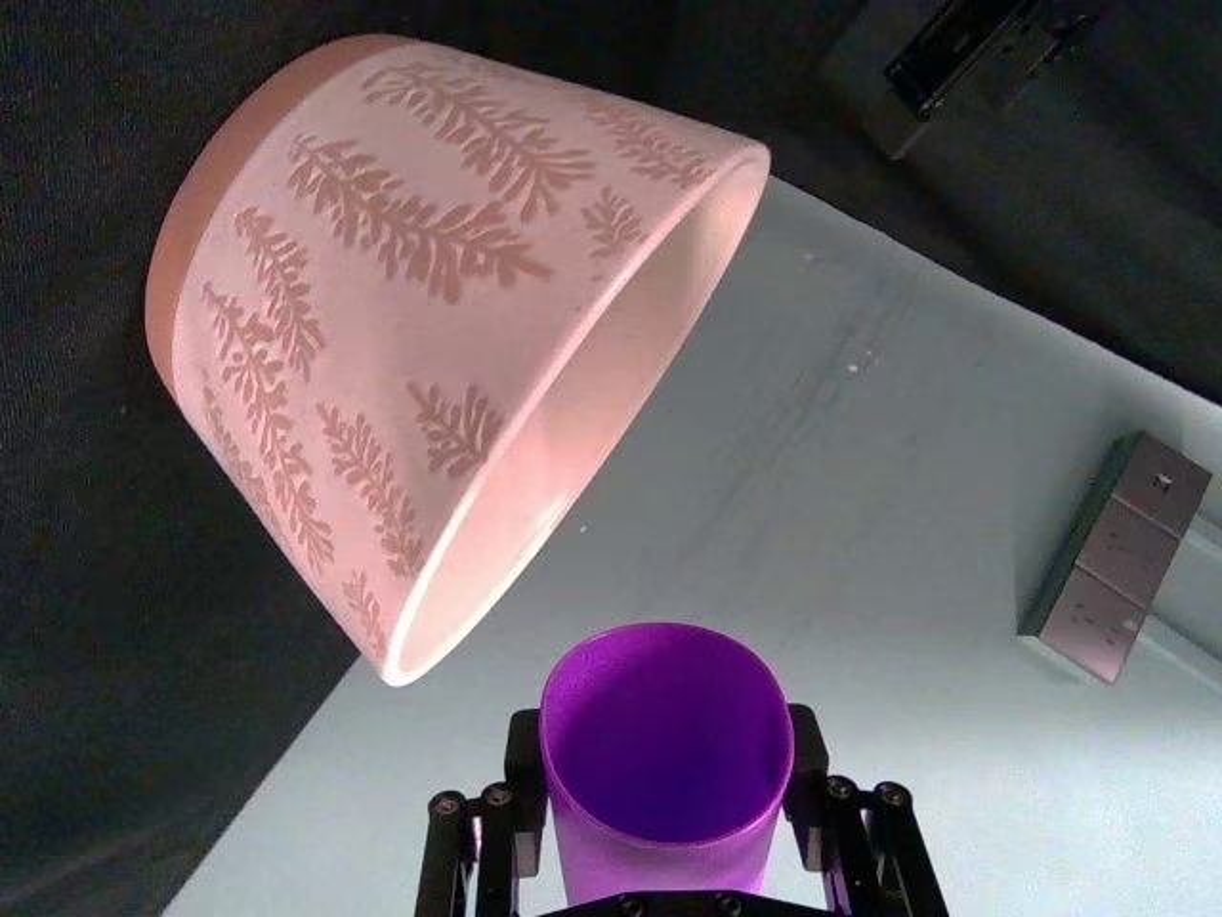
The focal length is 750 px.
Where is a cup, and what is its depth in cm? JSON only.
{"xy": [434, 266], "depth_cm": 11.0}
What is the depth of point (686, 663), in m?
0.160
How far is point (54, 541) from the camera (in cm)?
15.8
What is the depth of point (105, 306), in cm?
12.5
